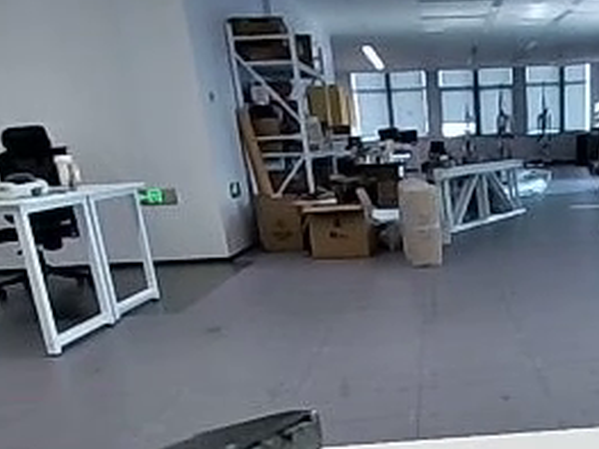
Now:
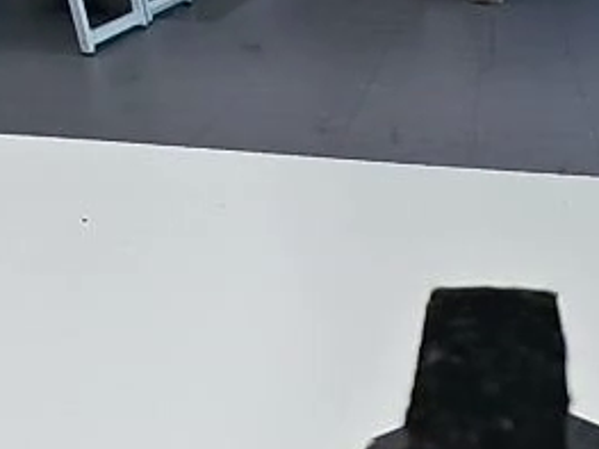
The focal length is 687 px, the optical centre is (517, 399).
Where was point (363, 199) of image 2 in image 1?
out of view
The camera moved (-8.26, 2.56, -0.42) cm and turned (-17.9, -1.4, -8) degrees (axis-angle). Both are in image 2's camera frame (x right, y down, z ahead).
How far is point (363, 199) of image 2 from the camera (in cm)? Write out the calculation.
Match in image 1: out of view, so can't triangulate
Depth ≈ 38.9 cm
